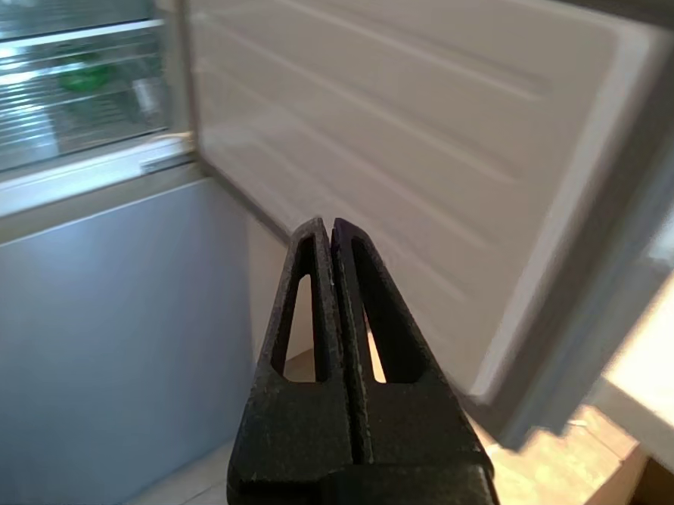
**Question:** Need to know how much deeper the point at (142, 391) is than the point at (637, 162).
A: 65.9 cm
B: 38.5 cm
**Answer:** A

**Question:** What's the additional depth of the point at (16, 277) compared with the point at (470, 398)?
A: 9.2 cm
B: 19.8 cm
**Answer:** B

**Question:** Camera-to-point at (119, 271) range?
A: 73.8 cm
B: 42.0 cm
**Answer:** A

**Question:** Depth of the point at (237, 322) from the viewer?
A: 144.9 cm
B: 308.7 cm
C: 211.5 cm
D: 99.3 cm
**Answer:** D

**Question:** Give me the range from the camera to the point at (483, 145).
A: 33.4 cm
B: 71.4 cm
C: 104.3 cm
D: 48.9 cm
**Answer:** A

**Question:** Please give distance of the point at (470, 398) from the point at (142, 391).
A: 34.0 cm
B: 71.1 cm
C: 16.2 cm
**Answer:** B

